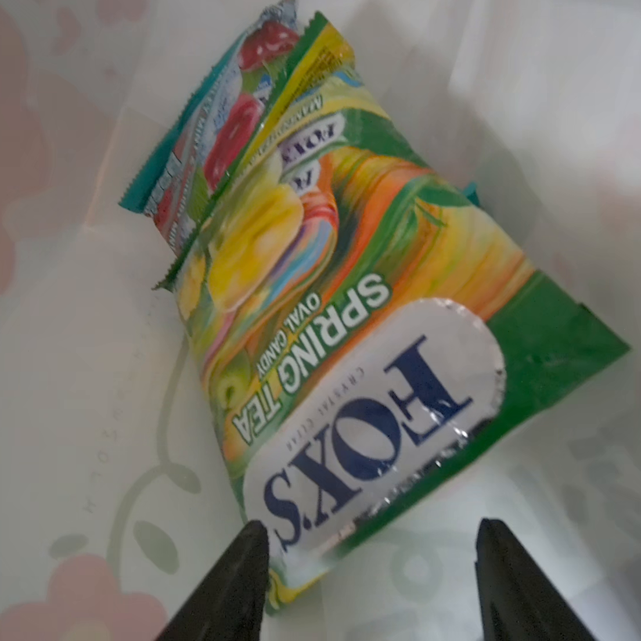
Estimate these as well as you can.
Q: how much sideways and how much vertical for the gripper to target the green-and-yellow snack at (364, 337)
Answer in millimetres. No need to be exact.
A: It needs 1 millimetre to the left and 34 millimetres up.
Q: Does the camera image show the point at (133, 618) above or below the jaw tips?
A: In the camera image, the point at (133, 618) is below the jaw tips.
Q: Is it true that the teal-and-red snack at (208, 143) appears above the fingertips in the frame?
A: Yes.
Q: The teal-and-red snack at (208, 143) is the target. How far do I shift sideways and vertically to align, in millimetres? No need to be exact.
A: That's 69 millimetres to the left and 75 millimetres up.
